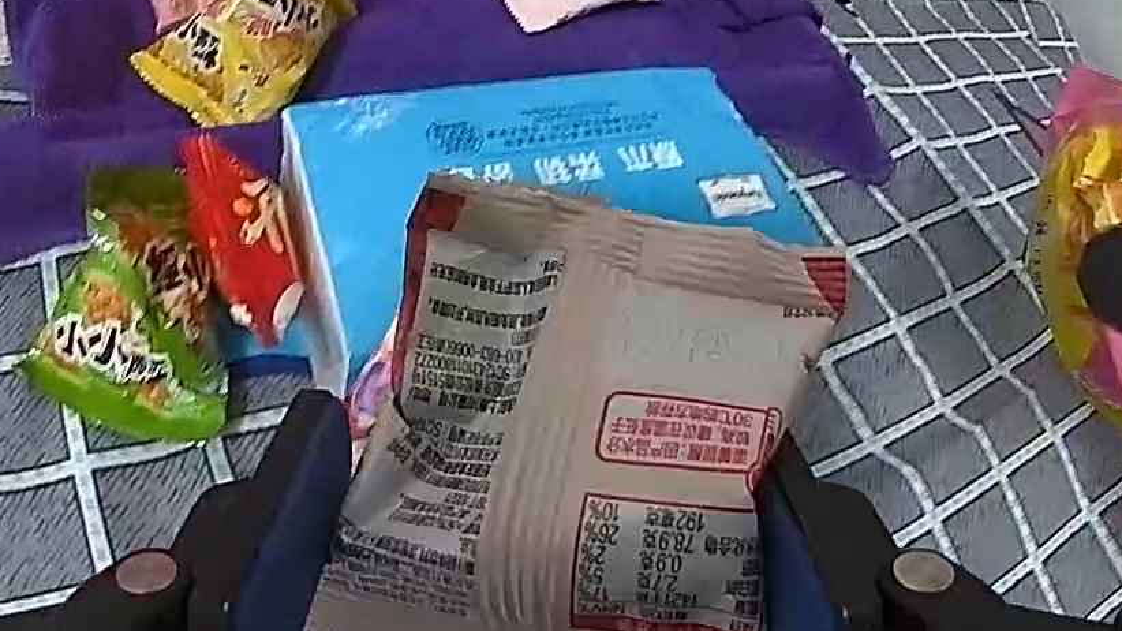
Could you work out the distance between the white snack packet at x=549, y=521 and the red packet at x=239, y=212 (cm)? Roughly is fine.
About 14 centimetres.

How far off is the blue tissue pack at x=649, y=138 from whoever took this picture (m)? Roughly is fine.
Roughly 0.27 metres.

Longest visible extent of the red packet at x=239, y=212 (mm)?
55 millimetres, roughly.

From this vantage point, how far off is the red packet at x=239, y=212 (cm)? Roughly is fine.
21 centimetres from the camera.

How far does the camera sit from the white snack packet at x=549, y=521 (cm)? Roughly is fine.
I'd estimate 9 centimetres.

